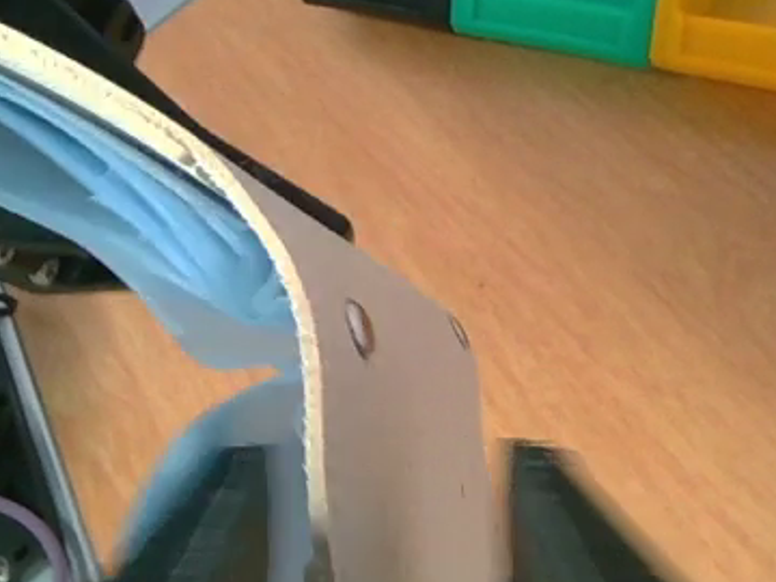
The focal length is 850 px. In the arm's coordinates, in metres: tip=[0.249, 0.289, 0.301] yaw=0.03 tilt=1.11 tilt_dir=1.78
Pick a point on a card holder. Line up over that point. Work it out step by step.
Card holder: pixel (378, 414)
Going straight down, the gripper lands at: (387, 490)
Error right in the picture ~ 0.001 m
Error up in the picture ~ 0.007 m
Picture right, in the arm's axes = (cos(yaw), sin(yaw)) = (cos(0.03), sin(0.03)) = (1.000, 0.030)
Picture up, in the arm's axes = (-sin(yaw), cos(yaw)) = (-0.030, 1.000)
Move = error right * picture right + error up * picture up = 0.001 * (1.000, 0.030) + 0.007 * (-0.030, 1.000) = (0.001, 0.007) m
Goal = tip + move = (0.249, 0.289) + (0.001, 0.007) = (0.250, 0.296) m
Distance to move = sqrt(0.001**2 + 0.007**2) = 0.007 m
Lined up before the move (within 0.02 m)? 0.007 < 0.02, so yes
